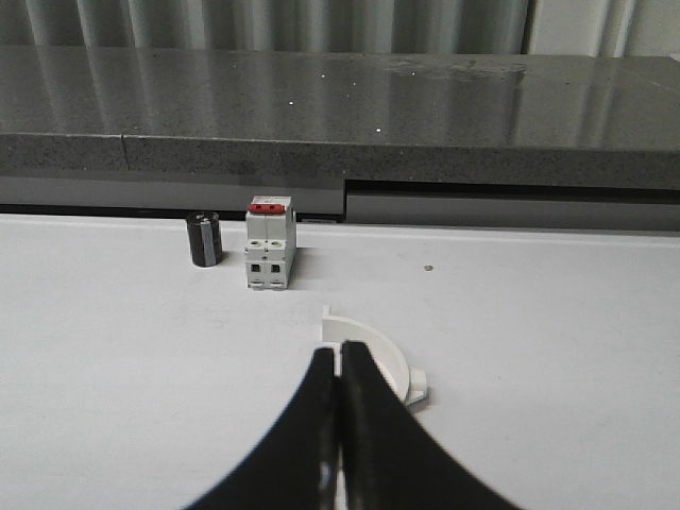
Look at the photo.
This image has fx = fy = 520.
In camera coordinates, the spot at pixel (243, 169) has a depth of 54.8 centimetres.
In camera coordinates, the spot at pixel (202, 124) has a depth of 57.8 centimetres.
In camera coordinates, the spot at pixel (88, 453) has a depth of 31.3 centimetres.
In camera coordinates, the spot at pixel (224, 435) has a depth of 32.4 centimetres.
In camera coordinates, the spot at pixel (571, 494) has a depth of 28.8 centimetres.
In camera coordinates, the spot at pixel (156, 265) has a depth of 50.0 centimetres.
